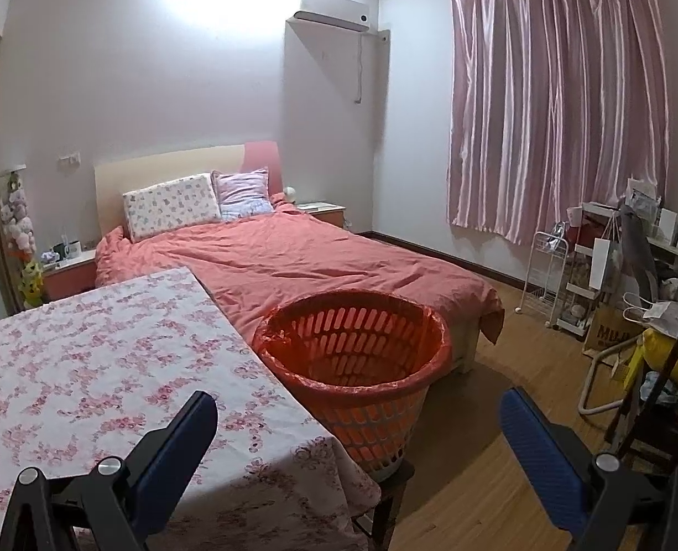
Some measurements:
Quick check: how far is the bed at (306, 262) from the wooden floor at (472, 494) in centimeters? Leave out the unit.
112.9
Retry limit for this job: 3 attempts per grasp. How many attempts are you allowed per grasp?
3 attempts
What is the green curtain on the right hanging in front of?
The curtain is pink, not green.
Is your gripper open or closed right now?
The gripper is open, with its two fingers spread wide apart.
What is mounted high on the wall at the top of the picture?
An air conditioner
